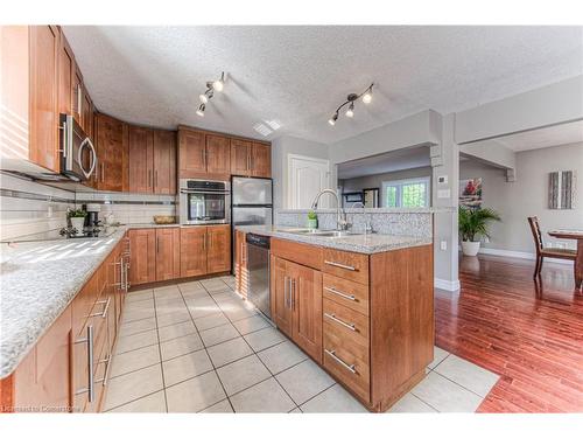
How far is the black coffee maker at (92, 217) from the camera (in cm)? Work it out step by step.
Opposite edges: (90, 203), (90, 229)
Real span ≈ 30.3 cm
Span in the image = 229 − 203 = 26 px
Focal length ≈ 230 px
Distance = focal length × real span / span in the image = 230 × 30.3 / 26 = 268.0 cm
